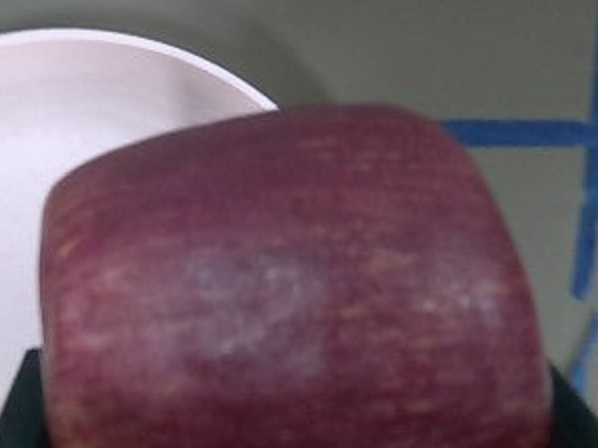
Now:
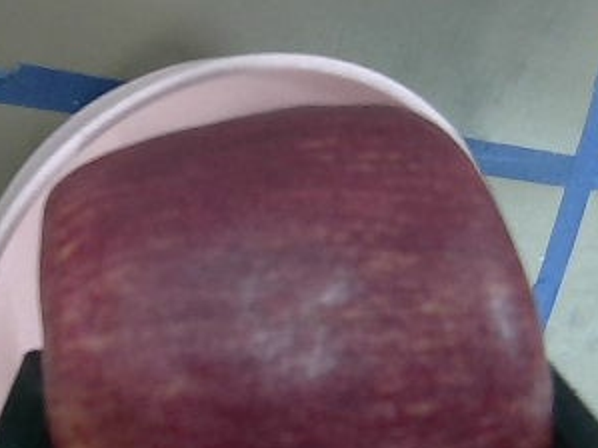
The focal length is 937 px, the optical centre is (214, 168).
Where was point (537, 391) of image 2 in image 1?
on the gripper
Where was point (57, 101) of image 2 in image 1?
out of view
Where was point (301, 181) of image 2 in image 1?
moved
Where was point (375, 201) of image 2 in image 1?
moved
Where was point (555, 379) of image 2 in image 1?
on the gripper
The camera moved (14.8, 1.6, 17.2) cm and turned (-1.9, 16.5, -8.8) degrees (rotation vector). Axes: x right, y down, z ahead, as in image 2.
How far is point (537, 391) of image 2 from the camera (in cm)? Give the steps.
Match in image 1: it moves with the camera, so can't triangulate
Estimated depth ≈ 12.4 cm
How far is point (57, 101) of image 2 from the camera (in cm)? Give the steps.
Match in image 1: out of view, so can't triangulate
Estimated depth ≈ 21.9 cm
